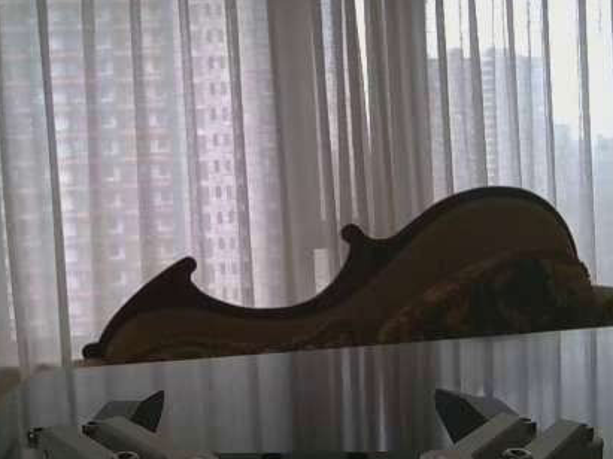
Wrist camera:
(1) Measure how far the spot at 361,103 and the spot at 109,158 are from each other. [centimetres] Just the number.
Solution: 109.2
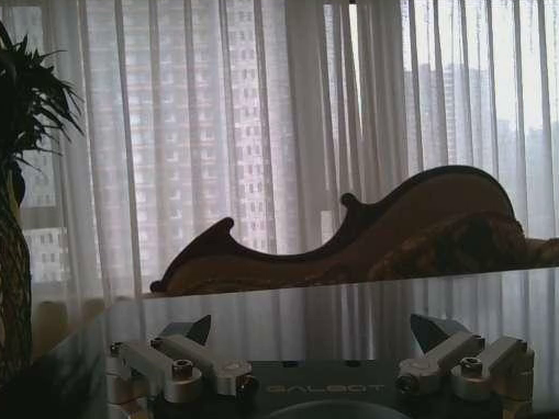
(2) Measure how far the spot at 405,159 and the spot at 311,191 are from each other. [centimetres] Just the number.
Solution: 61.4
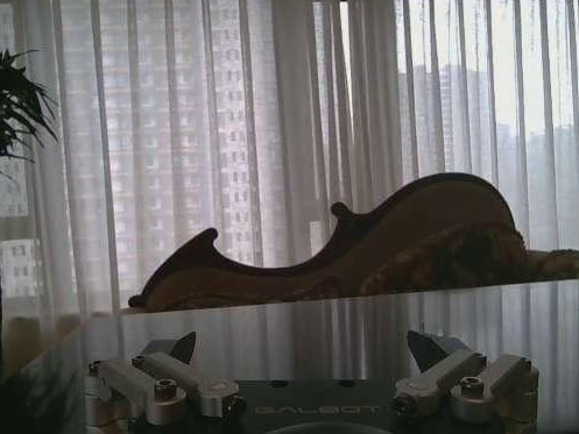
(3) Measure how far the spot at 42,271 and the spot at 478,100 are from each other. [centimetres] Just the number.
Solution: 258.9
